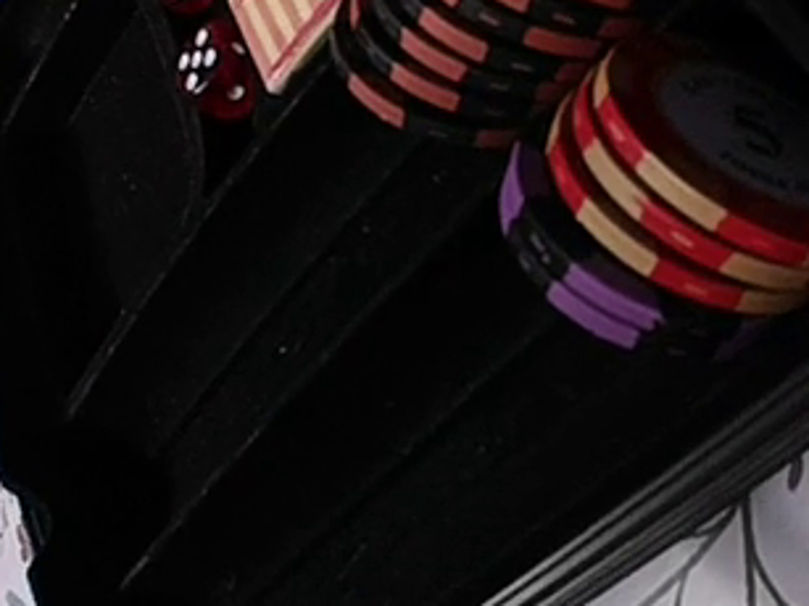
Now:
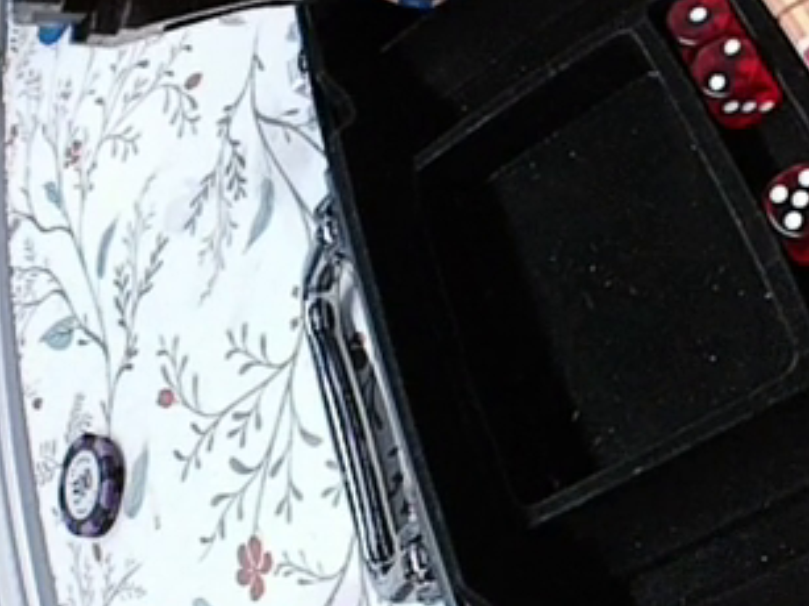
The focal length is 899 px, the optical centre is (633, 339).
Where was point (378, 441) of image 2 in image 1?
hidden
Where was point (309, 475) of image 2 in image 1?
hidden
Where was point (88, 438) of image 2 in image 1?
out of view
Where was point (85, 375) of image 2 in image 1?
out of view
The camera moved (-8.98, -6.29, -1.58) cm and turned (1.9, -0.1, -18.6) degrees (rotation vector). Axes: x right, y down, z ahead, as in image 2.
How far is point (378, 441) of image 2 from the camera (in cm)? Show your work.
Match in image 1: hidden, so can't triangulate
Depth: about 23.9 cm
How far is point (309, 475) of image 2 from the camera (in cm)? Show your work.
Match in image 1: hidden, so can't triangulate
Depth: about 25.1 cm
